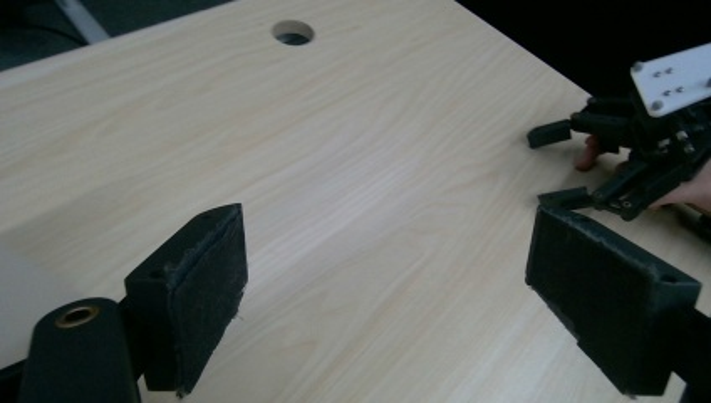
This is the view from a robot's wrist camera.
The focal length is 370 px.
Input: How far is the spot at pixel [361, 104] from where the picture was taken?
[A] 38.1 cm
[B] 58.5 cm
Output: A
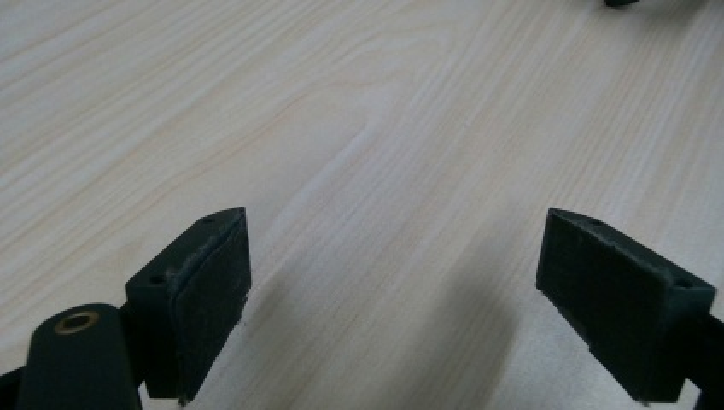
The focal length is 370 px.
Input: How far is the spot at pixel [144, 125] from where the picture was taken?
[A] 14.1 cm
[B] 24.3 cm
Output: A
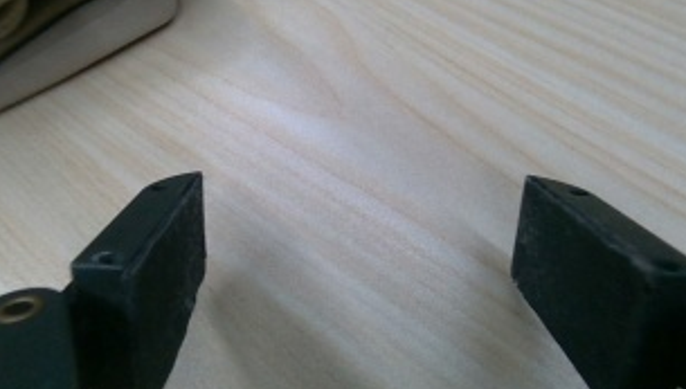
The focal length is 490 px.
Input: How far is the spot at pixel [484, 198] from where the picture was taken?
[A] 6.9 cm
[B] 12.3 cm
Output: B
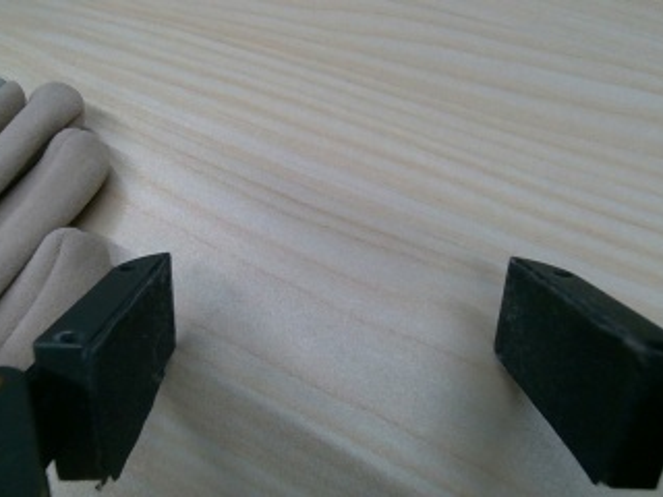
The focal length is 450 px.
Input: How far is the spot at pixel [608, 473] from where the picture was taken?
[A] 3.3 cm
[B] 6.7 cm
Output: B
